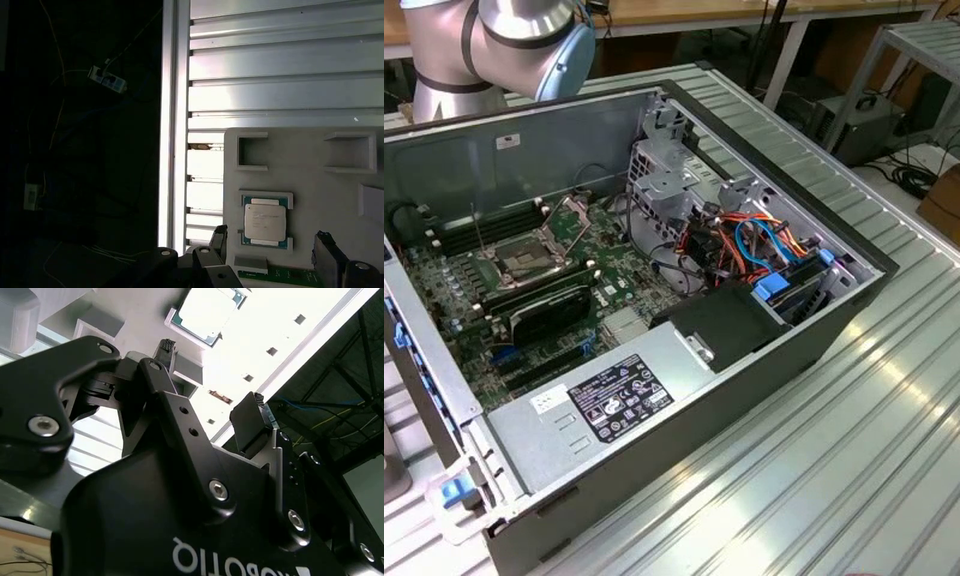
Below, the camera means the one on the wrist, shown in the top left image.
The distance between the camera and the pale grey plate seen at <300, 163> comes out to 25.5 cm.
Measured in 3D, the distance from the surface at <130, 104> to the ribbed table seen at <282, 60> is 99.0 cm.
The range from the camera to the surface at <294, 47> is 26.8 cm.
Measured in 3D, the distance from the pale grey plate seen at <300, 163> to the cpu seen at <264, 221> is 7.4 cm.
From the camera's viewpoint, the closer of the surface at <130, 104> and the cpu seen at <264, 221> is the cpu seen at <264, 221>.
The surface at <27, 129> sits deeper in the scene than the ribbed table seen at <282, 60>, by 105.5 cm.
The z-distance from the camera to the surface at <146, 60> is 115.6 cm.
